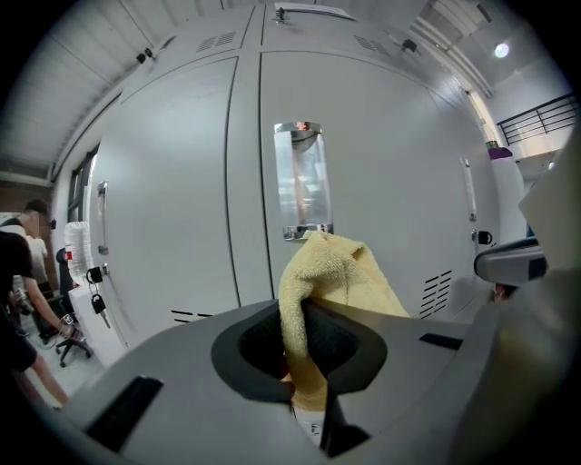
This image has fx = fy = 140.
Estimate the distance between the camera and pixel (241, 296). In mm, please.
About 111 mm from the camera.
If I drew a straight line from pixel (288, 229) to pixel (252, 313), how long would it be? In mm, please.
Just about 66 mm.
Verify: pixel (309, 256) has smaller depth from the camera than pixel (288, 229).
Yes.
how far away is pixel (252, 313) from the camera in this shot
In mm, please.
72 mm, roughly.
distance from camera to pixel (359, 241)? In mm, please.
114 mm.
what depth is pixel (275, 296) at
In mm, please.
Roughly 112 mm from the viewpoint.
Compute the depth of pixel (316, 217) in camera coordinates. In mm, please.
I'd say 111 mm.
Calculate the distance from pixel (275, 296) to pixel (316, 217). In mm, please.
About 76 mm apart.
